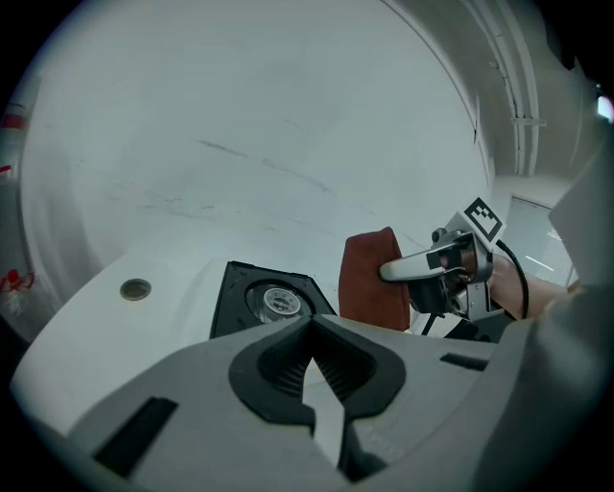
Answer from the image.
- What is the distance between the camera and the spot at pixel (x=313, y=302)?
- Around 28.5 cm
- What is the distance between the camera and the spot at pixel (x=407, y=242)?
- Around 55.8 cm
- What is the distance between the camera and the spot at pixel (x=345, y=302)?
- Around 19.4 cm
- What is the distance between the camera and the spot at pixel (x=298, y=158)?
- Around 30.9 cm
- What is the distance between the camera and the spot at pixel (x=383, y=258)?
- Around 17.8 cm
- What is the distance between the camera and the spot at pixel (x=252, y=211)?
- Around 32.1 cm
